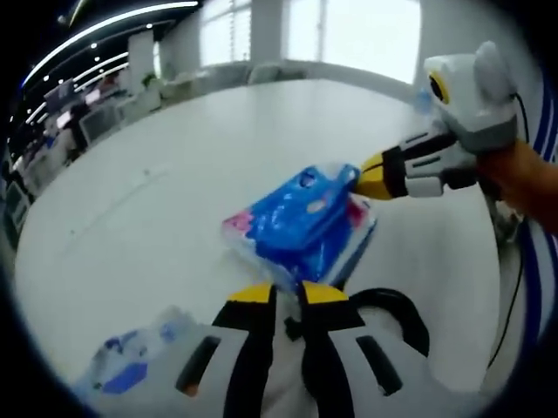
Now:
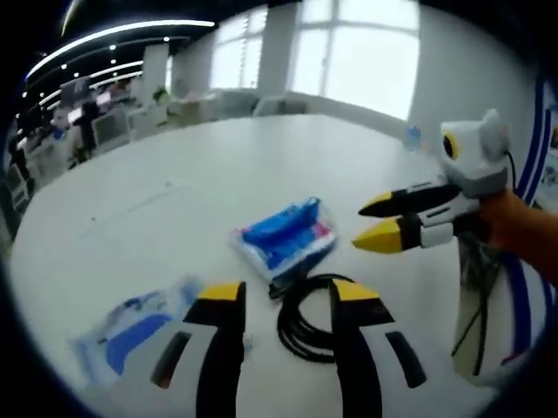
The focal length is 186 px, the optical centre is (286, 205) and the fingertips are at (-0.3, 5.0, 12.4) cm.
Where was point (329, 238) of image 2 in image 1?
[368, 224]
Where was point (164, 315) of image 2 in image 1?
[148, 364]
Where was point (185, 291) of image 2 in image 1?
[165, 332]
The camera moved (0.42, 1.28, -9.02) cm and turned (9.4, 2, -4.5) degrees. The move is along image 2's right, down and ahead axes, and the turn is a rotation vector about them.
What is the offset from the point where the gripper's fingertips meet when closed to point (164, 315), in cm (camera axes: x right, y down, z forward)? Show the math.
Match in image 1: (148, 364)
Lens distortion: too large to triangulate
Estimated depth ≈ 13.7 cm
Right of the camera ≈ -12.8 cm
Down from the camera ≈ 11.6 cm
Offset = (right, down, depth) - fingertips = (-12.8, 11.6, 13.7) - (-0.3, 5.0, 12.4) = (-12.5, 6.6, 1.3) cm
Is that point where the fingertips would close? no
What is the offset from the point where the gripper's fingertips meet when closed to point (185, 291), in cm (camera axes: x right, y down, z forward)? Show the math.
Match in image 1: (165, 332)
Lens distortion: too large to triangulate
Estimated depth ≈ 16.6 cm
Right of the camera ≈ -11.1 cm
Down from the camera ≈ 9.5 cm
Offset = (right, down, depth) - fingertips = (-11.1, 9.5, 16.6) - (-0.3, 5.0, 12.4) = (-10.8, 4.5, 4.2) cm
Is that point where the fingertips would close? no
